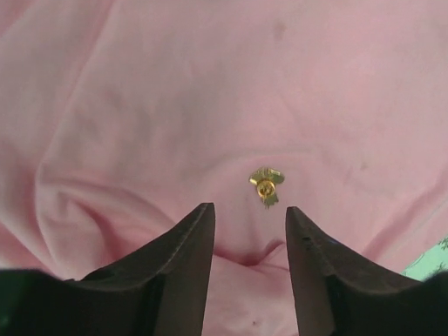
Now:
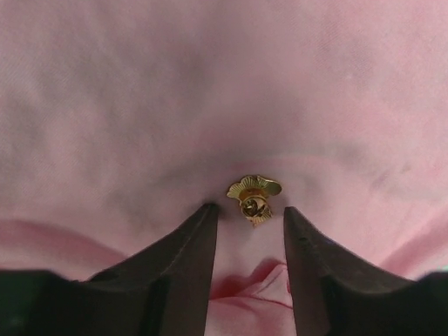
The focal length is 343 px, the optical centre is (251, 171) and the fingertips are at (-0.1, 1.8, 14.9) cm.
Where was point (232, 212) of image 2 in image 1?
[252, 195]
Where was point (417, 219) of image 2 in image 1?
[382, 211]
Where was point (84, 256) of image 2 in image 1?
[149, 217]
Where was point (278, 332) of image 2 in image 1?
[282, 285]
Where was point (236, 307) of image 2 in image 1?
[251, 269]
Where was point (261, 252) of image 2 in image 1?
[271, 230]
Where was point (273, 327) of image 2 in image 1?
[278, 282]
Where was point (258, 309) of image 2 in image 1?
[267, 271]
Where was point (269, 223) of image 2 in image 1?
[277, 205]
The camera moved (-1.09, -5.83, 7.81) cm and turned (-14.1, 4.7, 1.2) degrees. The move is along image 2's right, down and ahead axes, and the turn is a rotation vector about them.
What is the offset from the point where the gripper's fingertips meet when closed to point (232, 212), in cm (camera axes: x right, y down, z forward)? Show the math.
Match in image 1: (252, 195)
Lens distortion: small
Corrected for the turn = (252, 195) rotated by (14.1, -4.7, -1.2) degrees = (223, 110)
Parallax in y = 110 - 212 = -102 px
Pixels from centre = 110 - 171 = -61 px
Depth = (focal length * move down - pixels from centre * move ahead) / parallax = (343 * (-5.83) - (-61) * 7.81) / (-102) = (-1999.69 - (-476.41)) / (-102) = -1523.28 / (-102) = 14.9 cm
Right of the camera = (x - centre x) * depth / focal length = (232 - 251) * 14.9 / 343 = -0.8 cm
Down from the camera = (y - centre y) * depth / focal length = (212 - 171) * 14.9 / 343 = 1.8 cm
Offset = (right, down, depth) - fingertips = (-0.8, 1.8, 14.9) - (-0.1, 1.8, 14.9) = (-0.7, 0.0, 0.0) cm
Would closing now pinch that exact spot? yes
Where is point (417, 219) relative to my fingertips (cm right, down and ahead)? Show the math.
Match in image 1: (382, 211)
Lens distortion: small
Corrected for the turn = (382, 211) rotated by (14.1, -4.7, -1.2) degrees = (351, 124)
Parallax in y = 124 - 219 = -95 px
Pixels from centre = 124 - 171 = -47 px
Depth = (focal length * move down - pixels from centre * move ahead) / parallax = (343 * (-5.83) - (-47) * 7.81) / (-95) = (-1999.69 - (-367.07)) / (-95) = -1632.62 / (-95) = 17.2 cm
Right of the camera = (x - centre x) * depth / focal length = (417 - 251) * 17.2 / 343 = 8.3 cm
Down from the camera = (y - centre y) * depth / focal length = (219 - 171) * 17.2 / 343 = 2.4 cm
Offset = (right, down, depth) - fingertips = (8.3, 2.4, 17.2) - (-0.1, 1.8, 14.9) = (8.4, 0.6, 2.3) cm
Would closing now pinch that exact spot? no
